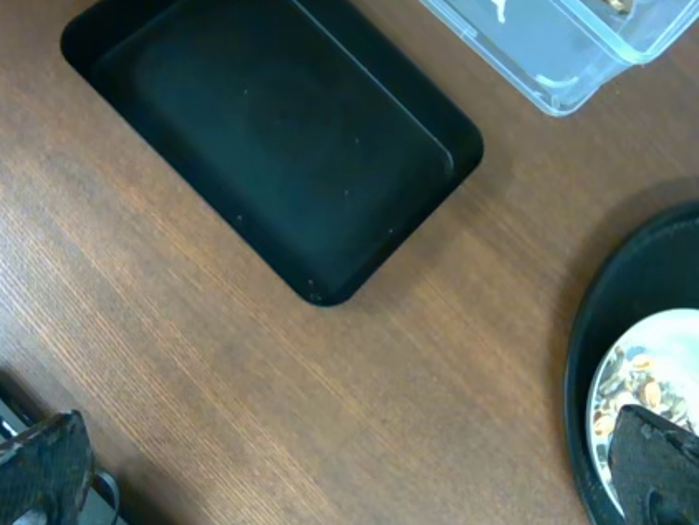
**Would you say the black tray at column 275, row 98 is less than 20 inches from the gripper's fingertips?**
Yes.

